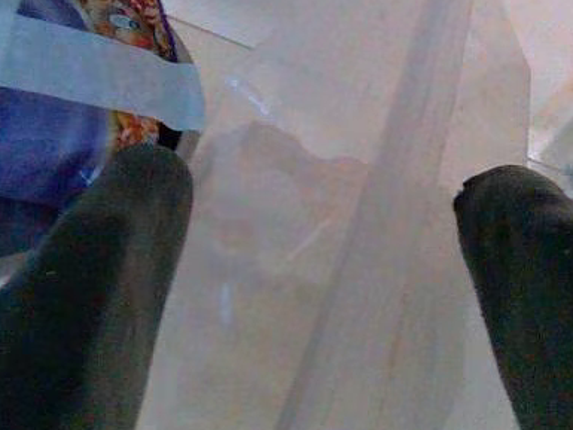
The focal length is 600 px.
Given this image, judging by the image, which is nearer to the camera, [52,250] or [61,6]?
[52,250]

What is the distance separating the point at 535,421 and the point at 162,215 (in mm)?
56

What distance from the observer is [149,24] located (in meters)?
0.21

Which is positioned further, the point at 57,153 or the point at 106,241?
the point at 57,153

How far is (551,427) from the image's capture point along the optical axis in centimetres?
7.4

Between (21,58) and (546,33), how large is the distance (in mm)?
243

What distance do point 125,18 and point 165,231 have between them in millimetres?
141

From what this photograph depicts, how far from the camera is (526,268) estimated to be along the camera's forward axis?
0.08 metres

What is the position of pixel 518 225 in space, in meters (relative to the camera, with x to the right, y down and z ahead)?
(0.031, 0.001, 0.082)

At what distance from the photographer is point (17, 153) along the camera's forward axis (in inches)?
6.41

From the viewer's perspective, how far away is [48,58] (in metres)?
0.17

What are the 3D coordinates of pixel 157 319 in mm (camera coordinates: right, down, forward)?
(-18, 14, 83)

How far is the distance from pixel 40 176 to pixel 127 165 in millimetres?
89

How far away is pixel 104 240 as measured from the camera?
6.9 cm

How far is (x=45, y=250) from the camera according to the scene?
0.07m

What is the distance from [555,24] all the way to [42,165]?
24.6 centimetres

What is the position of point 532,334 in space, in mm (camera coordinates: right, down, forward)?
(30, 15, 76)

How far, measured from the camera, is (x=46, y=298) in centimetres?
6.1

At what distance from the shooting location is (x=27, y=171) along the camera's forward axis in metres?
0.17

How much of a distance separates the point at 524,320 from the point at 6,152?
0.14m

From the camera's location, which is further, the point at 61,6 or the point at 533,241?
the point at 61,6
